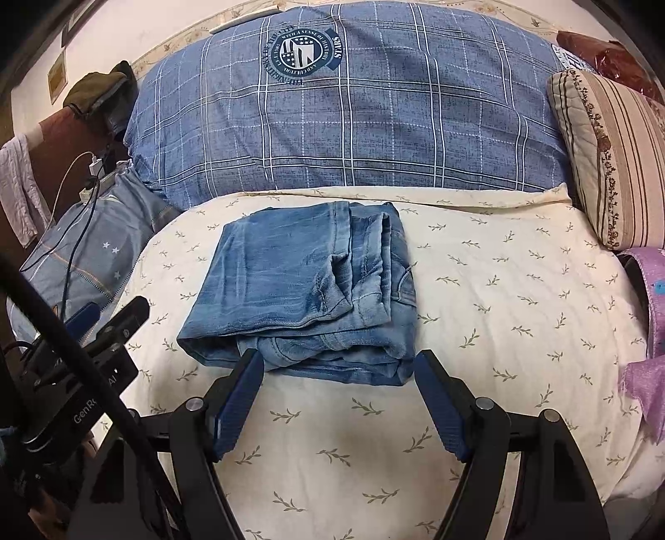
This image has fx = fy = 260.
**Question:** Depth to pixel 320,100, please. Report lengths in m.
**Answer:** 0.336

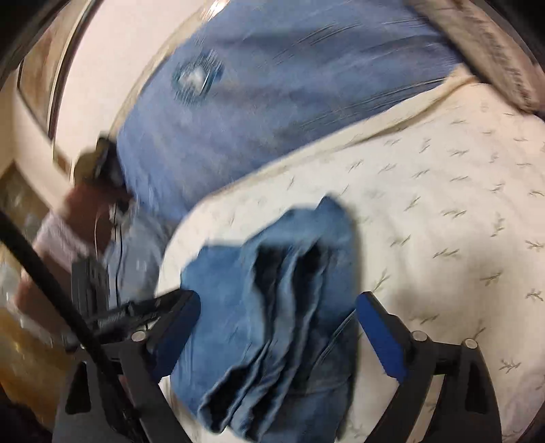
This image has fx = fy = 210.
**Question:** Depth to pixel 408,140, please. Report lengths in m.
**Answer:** 0.224

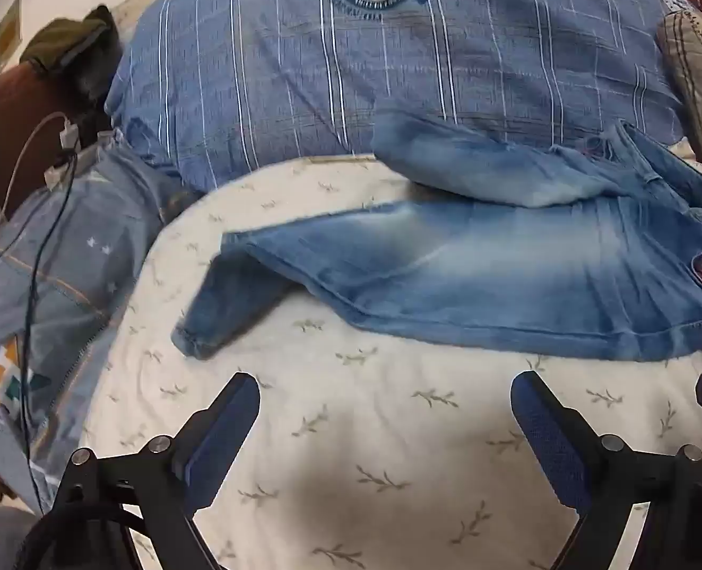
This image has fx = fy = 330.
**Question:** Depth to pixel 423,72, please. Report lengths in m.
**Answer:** 0.357

